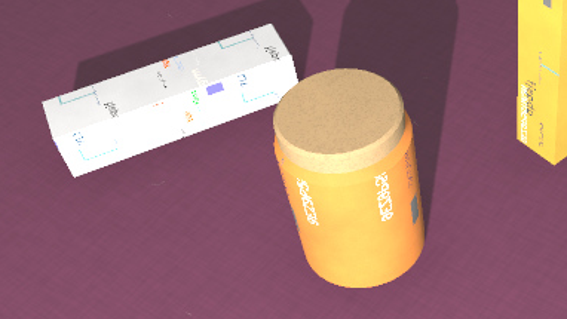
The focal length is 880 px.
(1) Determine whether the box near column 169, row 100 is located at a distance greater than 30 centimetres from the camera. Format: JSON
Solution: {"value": true}
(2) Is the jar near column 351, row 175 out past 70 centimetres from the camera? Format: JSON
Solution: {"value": false}
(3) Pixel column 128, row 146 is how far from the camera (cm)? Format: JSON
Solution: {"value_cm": 68.0}
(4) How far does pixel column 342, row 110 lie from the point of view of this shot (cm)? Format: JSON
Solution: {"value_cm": 50.0}
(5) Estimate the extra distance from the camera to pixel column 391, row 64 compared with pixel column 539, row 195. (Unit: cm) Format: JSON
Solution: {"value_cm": 12.3}
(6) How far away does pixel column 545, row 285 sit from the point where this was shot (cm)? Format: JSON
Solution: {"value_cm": 53.3}
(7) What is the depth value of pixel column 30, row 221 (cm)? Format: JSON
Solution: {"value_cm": 65.9}
